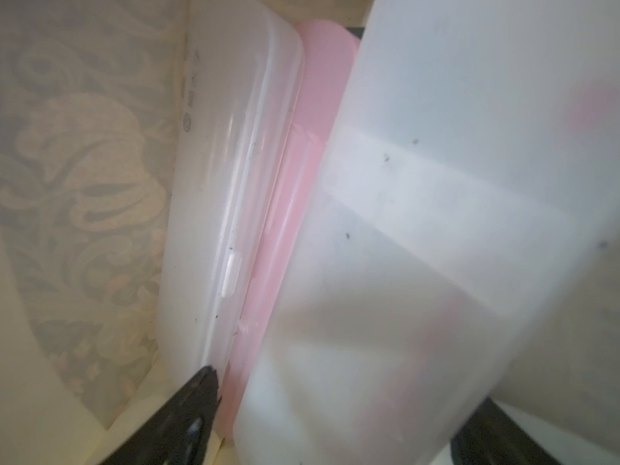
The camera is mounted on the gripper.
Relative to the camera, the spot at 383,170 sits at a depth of 0.067 m.
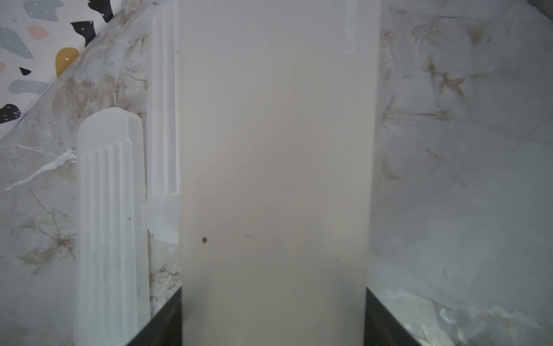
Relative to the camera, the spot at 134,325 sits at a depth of 0.182 m.
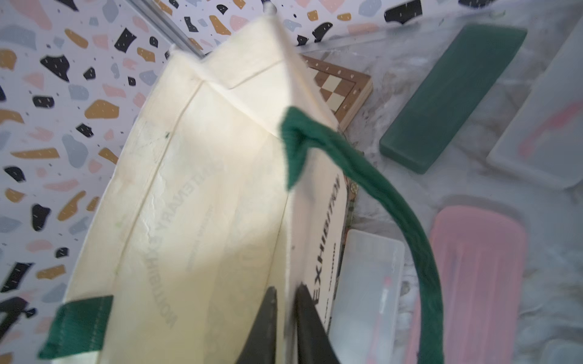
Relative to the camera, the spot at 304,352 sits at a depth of 0.062 m.
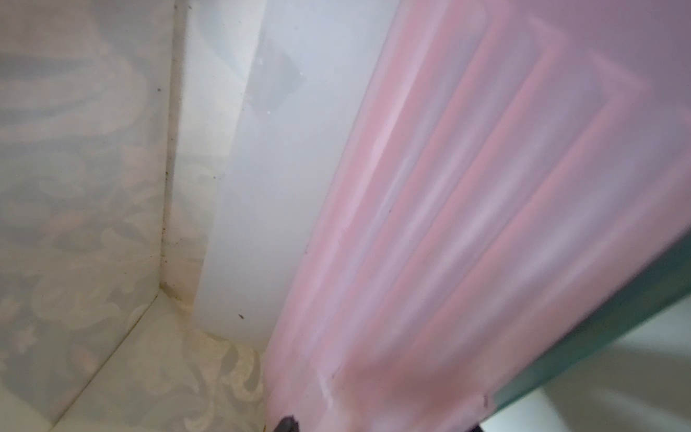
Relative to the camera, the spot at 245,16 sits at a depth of 0.121 m.
